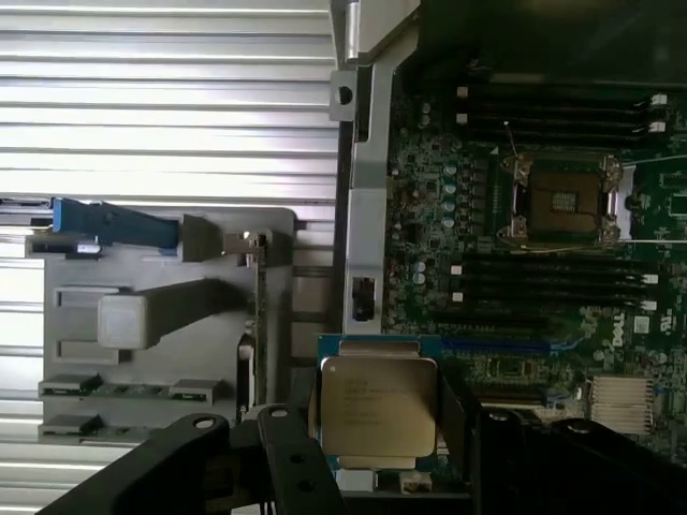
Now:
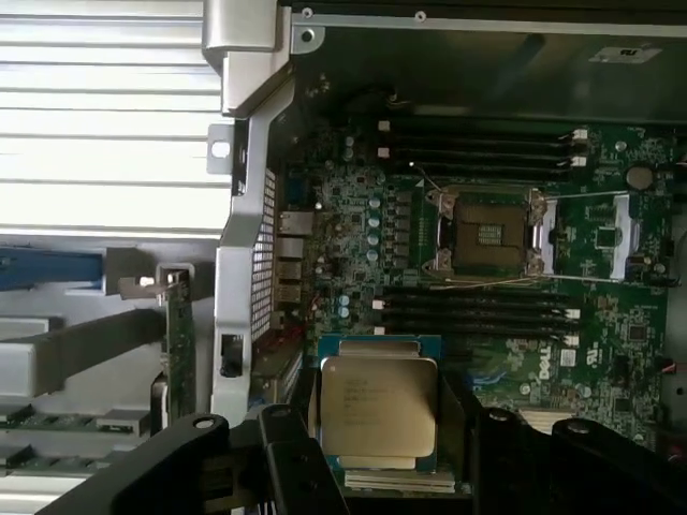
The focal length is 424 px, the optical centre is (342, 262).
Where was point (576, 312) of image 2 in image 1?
[654, 277]
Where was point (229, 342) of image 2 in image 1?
[359, 286]
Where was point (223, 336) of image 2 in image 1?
[355, 279]
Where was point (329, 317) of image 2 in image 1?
[403, 284]
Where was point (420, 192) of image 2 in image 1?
[494, 160]
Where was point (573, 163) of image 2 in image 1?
[651, 129]
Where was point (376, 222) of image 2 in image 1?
[452, 189]
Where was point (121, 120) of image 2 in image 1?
[190, 89]
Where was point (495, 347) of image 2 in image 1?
[569, 314]
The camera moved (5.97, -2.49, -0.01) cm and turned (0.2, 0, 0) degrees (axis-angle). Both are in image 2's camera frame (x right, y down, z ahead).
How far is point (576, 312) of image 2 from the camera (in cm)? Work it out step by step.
In image 1: (654, 277)
Lens distortion: small
Corrected for the turn = (654, 277) rotated by (-0.2, 0, 0) degrees = (654, 278)
Shift in x = 654 - 576 = 78 px
Pixels from centre = 654 - 342 = 312 px
Depth = (focal length * move right - pixels from centre * move ahead) / shift = (424 * 5.97 - 312 * (-0.01)) / 78 = (2531.28 - (-3.12)) / 78 = 2534.4 / 78 = 32.5 cm
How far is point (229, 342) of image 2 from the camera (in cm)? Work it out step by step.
In image 1: (359, 286)
Lens distortion: small
Corrected for the turn = (359, 286) rotated by (-0.2, 0, 0) degrees = (359, 287)
Shift in x = 359 - 229 = 130 px
Pixels from centre = 359 - 342 = 17 px
Depth = (focal length * move right - pixels from centre * move ahead) / shift = (424 * 5.97 - 17 * (-0.01)) / 130 = (2531.28 - (-0.17)) / 130 = 2531.45 / 130 = 19.5 cm
